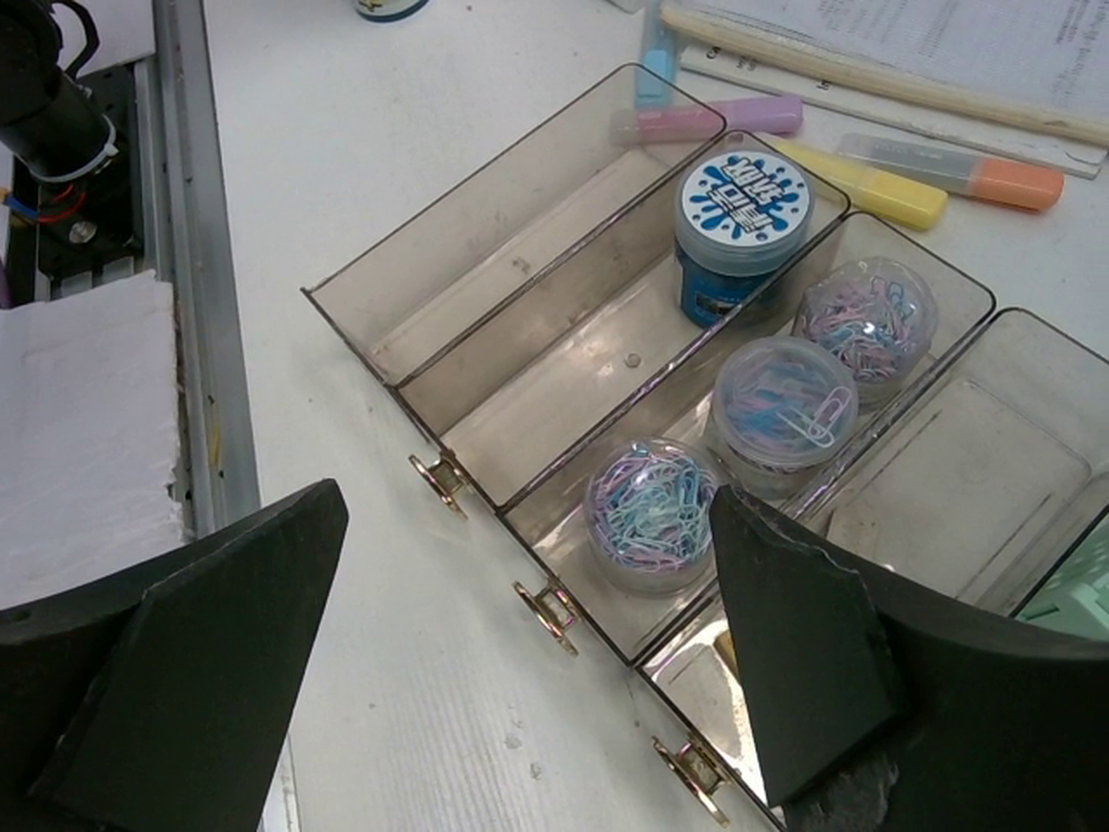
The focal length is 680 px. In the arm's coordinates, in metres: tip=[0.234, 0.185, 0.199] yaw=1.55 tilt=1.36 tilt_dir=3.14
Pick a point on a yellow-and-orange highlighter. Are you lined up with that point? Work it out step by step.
Yellow-and-orange highlighter: pixel (936, 172)
Spot straight below the gripper: (579, 631)
Offset right in the image: about 0.204 m
Offset up in the image: about 0.246 m
Image right, in the arm's axes = (cos(yaw), sin(yaw)) = (cos(1.55), sin(1.55)) = (0.021, 1.000)
Image up, in the arm's axes = (-sin(yaw), cos(yaw)) = (-1.000, 0.021)
Move = offset right * image right + offset up * image up = 0.204 * (0.021, 1.000) + 0.246 * (-1.000, 0.021) = (-0.242, 0.209) m
Goal = tip + move = (0.234, 0.185) + (-0.242, 0.209) = (-0.008, 0.394) m
Distance to move = sqrt((-0.242)^2 + 0.209^2) = 0.320 m
Lined up (within 0.02 m)? 0.320 >= 0.02, so no
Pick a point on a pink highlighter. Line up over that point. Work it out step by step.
Pink highlighter: pixel (766, 115)
Spot straight below the gripper: (579, 631)
Offset right in the image: about 0.118 m
Offset up in the image: about 0.303 m
Image right, in the arm's axes = (cos(yaw), sin(yaw)) = (cos(1.55), sin(1.55)) = (0.021, 1.000)
Image up, in the arm's axes = (-sin(yaw), cos(yaw)) = (-1.000, 0.021)
Move = offset right * image right + offset up * image up = 0.118 * (0.021, 1.000) + 0.303 * (-1.000, 0.021) = (-0.301, 0.124) m
Goal = tip + move = (0.234, 0.185) + (-0.301, 0.124) = (-0.067, 0.309) m
Distance to move = sqrt((-0.301)^2 + 0.124^2) = 0.326 m
Lined up to begin with (within 0.02 m)? 0.326 >= 0.02, so no
